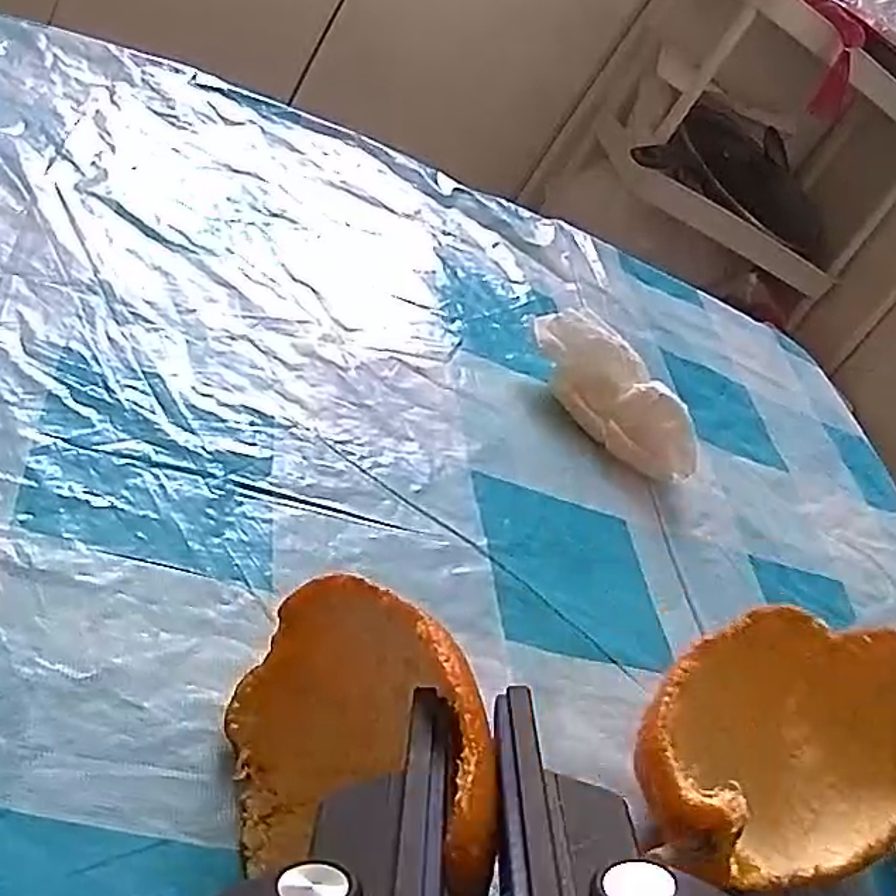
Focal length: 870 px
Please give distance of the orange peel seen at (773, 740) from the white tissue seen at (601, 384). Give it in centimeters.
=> about 13.5 centimeters
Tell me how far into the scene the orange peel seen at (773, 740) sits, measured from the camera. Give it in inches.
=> about 6.9 inches
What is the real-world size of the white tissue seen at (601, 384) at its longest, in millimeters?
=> about 69 millimeters
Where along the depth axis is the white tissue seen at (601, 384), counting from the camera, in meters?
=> about 0.273 meters
